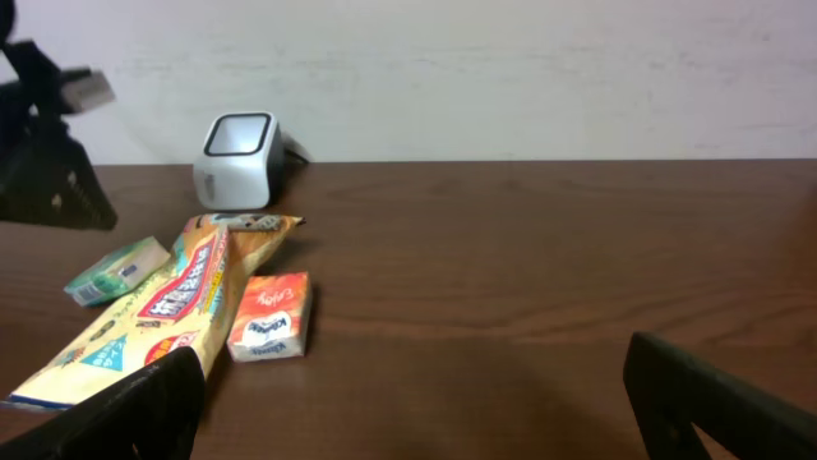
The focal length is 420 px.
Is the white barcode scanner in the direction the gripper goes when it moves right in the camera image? no
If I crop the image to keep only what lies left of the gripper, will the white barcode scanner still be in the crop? yes
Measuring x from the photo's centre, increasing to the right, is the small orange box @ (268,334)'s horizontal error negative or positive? negative
